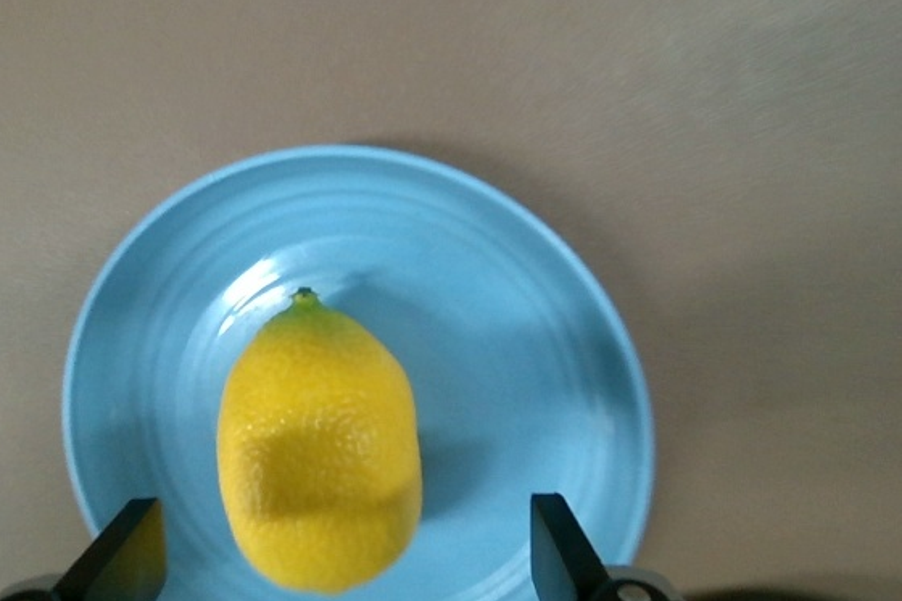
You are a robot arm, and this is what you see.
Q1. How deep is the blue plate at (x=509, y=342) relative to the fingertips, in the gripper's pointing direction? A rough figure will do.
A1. about 2 in

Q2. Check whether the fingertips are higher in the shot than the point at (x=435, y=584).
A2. yes

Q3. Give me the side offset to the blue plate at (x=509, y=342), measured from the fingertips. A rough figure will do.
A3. right: 2 in

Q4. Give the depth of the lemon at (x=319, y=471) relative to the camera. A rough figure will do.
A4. about 6 in

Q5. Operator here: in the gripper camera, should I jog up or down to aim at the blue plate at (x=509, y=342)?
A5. up

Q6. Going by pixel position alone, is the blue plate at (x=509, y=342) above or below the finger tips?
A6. above

